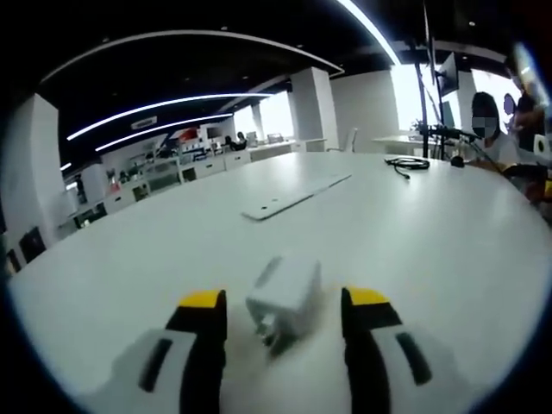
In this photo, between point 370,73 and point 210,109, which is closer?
point 370,73

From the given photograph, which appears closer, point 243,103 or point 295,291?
point 295,291

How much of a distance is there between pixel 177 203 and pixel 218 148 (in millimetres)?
4949

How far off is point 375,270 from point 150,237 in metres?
0.345

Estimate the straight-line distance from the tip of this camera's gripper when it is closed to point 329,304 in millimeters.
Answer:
46

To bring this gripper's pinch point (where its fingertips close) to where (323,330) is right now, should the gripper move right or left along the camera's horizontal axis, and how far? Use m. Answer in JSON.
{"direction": "right", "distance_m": 0.032}

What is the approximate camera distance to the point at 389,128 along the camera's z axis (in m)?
3.890

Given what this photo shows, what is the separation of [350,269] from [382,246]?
0.165ft

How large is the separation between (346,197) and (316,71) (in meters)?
4.751

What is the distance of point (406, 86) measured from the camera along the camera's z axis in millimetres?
2956

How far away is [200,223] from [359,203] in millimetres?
268

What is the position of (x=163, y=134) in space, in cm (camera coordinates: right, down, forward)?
(-444.9, -277.6, 550.4)

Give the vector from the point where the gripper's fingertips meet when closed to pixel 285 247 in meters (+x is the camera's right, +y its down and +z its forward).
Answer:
(0.009, -0.006, 0.075)

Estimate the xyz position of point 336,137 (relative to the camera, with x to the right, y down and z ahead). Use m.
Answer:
(1.502, -1.834, 4.414)

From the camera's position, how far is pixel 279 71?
3819mm

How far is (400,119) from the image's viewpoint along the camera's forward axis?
3548mm

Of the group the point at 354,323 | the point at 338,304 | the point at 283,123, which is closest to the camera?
the point at 354,323

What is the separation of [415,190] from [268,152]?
292.9 cm

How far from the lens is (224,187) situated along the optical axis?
0.510 metres

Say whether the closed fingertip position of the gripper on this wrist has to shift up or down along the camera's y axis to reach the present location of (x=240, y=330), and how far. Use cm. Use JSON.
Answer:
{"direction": "down", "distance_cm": 3.8}

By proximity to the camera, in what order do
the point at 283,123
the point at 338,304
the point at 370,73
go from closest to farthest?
1. the point at 338,304
2. the point at 370,73
3. the point at 283,123

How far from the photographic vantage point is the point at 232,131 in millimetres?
6673

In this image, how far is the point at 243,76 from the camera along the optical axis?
375.4 cm

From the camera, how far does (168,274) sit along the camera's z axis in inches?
6.74

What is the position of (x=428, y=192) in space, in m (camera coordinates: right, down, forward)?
(0.285, -0.027, 0.263)

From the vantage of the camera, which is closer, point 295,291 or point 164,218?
point 295,291

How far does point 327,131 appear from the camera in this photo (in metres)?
4.150
